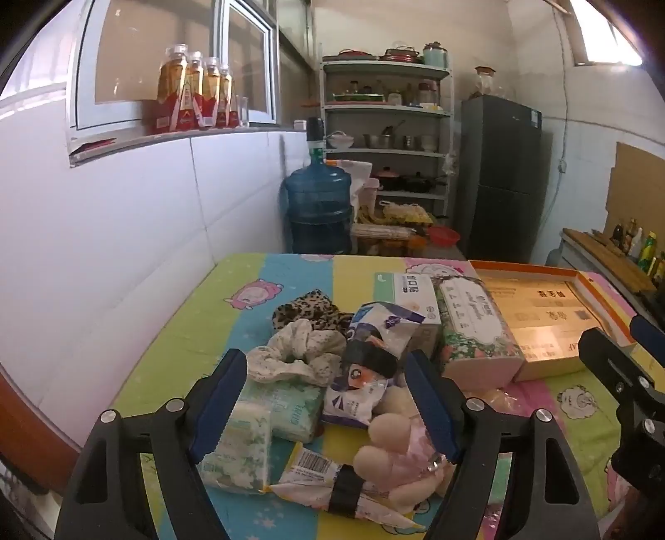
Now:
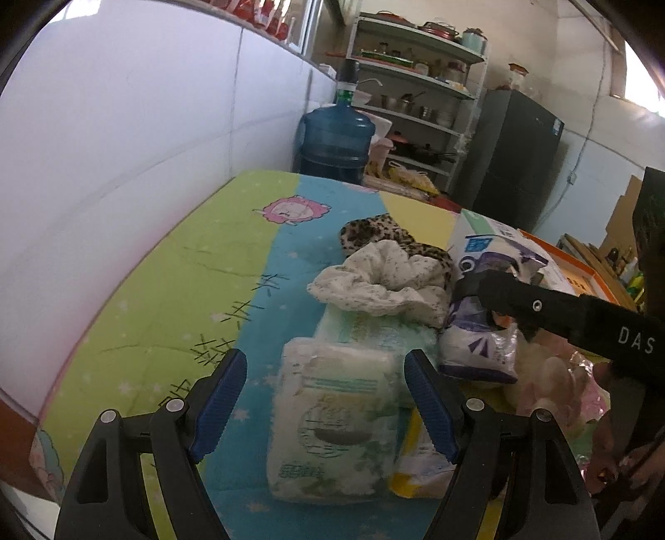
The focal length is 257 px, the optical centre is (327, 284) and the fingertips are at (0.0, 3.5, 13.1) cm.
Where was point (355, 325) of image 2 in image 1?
[258, 388]
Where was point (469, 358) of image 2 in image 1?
[334, 410]
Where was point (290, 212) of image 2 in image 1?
[251, 296]
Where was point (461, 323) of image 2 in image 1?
[332, 384]
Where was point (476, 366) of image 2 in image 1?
[340, 415]
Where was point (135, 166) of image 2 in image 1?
[133, 282]
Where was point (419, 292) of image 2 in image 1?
[313, 360]
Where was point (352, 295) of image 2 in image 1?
[252, 370]
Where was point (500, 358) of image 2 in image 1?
[351, 411]
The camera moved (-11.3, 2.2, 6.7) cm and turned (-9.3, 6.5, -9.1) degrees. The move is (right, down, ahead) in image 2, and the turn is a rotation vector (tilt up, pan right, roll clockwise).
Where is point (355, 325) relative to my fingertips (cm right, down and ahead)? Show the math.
In image 1: (258, 388)
Lens distortion: too large to triangulate
Depth ≈ 14.6 cm
Right of the camera = (x − centre x) × depth ÷ focal length = (355 − 327) × 14.6 ÷ 257 = 1.6 cm
Down from the camera = (y − centre y) × depth ÷ focal length = (325 − 284) × 14.6 ÷ 257 = 2.3 cm
From the fingertips = (right, down, depth) − fingertips = (1.6, 2.3, 14.6) − (0.0, 3.5, 13.1) = (1.6, -1.2, 1.5) cm
Would closing now pinch that exact spot? no
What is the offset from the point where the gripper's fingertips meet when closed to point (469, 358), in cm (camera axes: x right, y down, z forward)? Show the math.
In image 1: (334, 410)
Lens distortion: too large to triangulate
Depth ≈ 12.9 cm
Right of the camera ≈ 8.3 cm
Down from the camera ≈ 4.3 cm
From the fingertips = (right, down, depth) − fingertips = (8.3, 4.3, 12.9) − (0.0, 3.5, 13.1) = (8.3, 0.8, -0.2) cm
Would closing now pinch that exact spot? no
